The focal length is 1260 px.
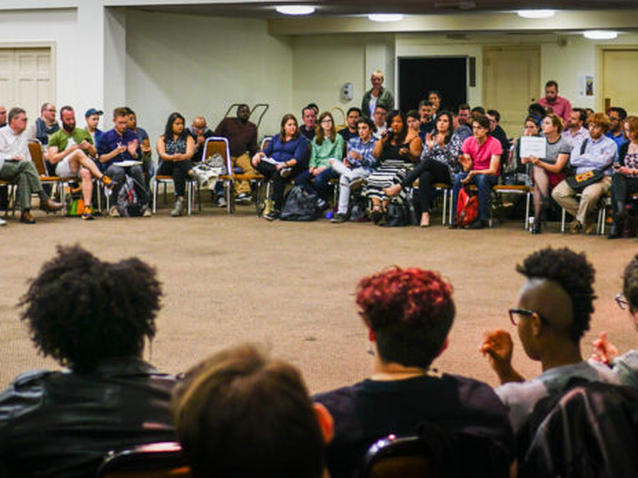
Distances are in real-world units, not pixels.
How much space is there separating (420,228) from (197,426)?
10.3 metres

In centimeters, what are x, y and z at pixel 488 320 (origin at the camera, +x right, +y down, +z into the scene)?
(91, 44, 674)

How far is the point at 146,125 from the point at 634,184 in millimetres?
6885

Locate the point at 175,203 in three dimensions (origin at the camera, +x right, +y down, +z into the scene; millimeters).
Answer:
(-1573, -384, 13787)

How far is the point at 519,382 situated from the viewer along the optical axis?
2857 millimetres

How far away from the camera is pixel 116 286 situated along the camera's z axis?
2.62 meters

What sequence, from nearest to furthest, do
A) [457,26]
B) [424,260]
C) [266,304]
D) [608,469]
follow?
[608,469] < [266,304] < [424,260] < [457,26]

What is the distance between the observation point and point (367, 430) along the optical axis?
2.43 meters

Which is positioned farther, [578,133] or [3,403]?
[578,133]

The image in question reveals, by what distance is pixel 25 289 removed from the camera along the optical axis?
7.76m

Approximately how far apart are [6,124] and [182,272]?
5194mm

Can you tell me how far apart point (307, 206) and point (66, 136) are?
2.74m

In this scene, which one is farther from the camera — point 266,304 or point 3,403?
point 266,304

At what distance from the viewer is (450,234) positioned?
11.3 m

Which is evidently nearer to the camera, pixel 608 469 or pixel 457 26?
pixel 608 469

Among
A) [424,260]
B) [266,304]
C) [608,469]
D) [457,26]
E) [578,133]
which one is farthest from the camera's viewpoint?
[457,26]

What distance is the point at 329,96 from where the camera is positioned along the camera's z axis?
1850 centimetres

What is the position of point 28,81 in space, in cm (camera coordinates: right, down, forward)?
(-355, -192, 1537)

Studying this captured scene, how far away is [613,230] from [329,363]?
6029mm

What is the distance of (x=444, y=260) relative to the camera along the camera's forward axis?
30.7 feet

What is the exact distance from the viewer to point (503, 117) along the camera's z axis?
765 inches

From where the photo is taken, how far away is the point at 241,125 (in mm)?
15393

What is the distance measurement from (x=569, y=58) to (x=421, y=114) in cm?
623
